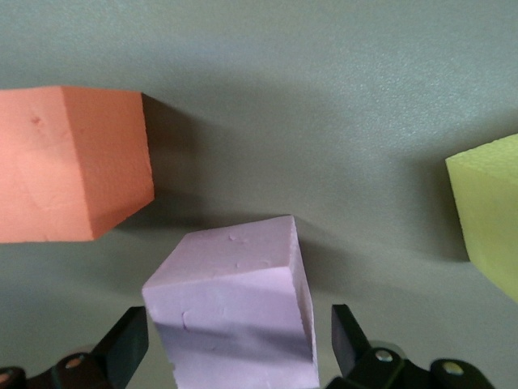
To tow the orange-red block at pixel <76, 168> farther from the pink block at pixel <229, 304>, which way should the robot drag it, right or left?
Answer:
left
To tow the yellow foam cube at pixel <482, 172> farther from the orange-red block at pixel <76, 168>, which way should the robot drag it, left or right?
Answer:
right
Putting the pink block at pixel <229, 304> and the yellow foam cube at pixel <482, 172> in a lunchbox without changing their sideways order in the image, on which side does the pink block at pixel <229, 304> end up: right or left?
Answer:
left
